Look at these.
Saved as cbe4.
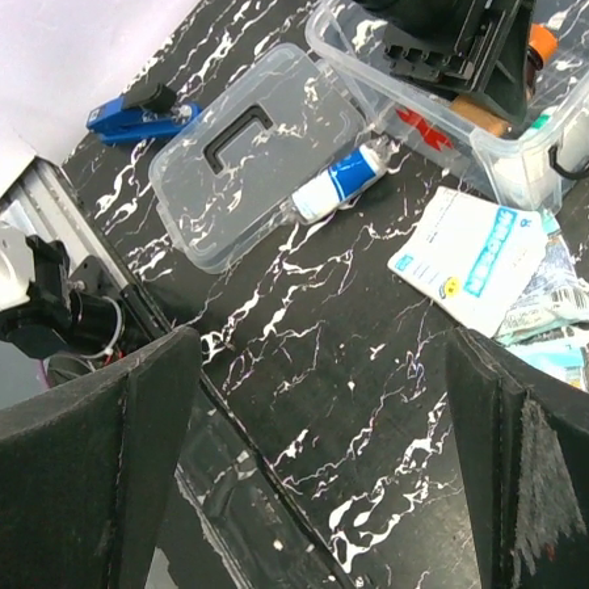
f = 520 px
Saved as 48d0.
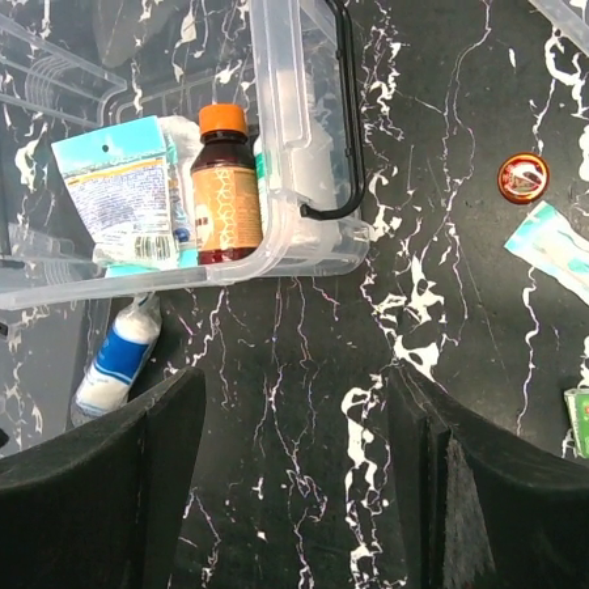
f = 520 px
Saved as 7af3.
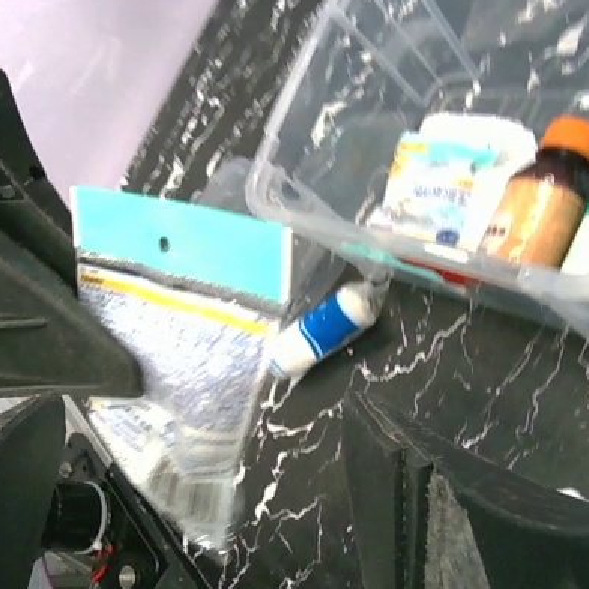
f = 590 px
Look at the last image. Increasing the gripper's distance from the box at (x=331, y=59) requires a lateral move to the left.
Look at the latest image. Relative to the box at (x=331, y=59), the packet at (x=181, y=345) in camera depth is closer.
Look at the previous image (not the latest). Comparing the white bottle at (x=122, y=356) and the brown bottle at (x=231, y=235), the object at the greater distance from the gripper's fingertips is the white bottle.
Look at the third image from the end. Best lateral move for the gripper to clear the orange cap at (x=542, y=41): left.
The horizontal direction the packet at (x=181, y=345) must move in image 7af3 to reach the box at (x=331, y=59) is right.
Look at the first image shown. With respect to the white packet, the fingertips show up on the left side of the frame.
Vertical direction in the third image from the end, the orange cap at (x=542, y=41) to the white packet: down.
